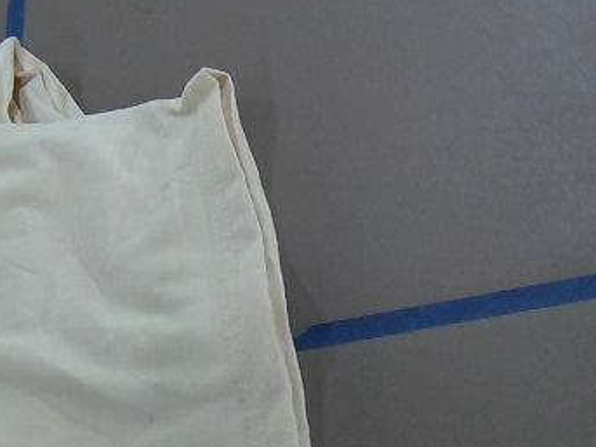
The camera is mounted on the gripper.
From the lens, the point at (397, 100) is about 14.1 in away.
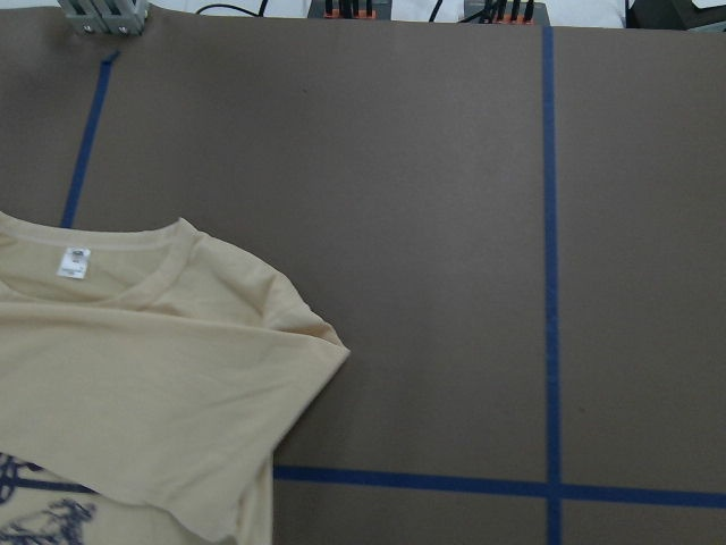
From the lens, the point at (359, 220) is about 17.0 in away.
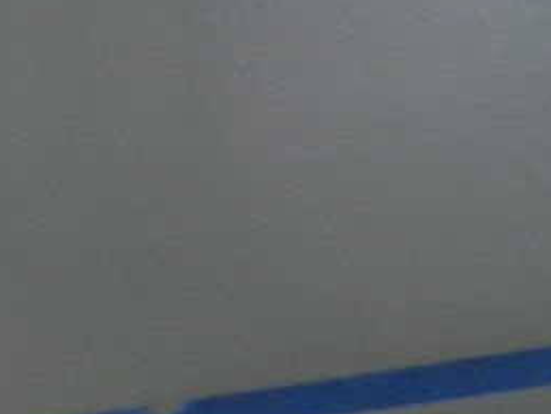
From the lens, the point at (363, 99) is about 11.8 in away.
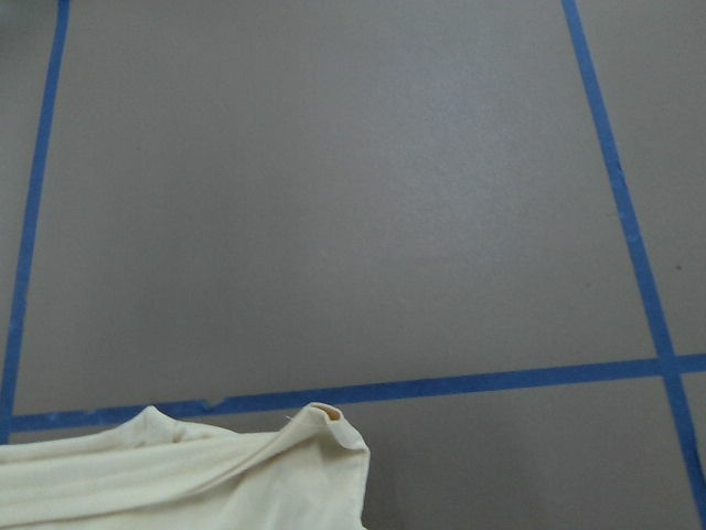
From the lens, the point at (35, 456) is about 11.4 in away.
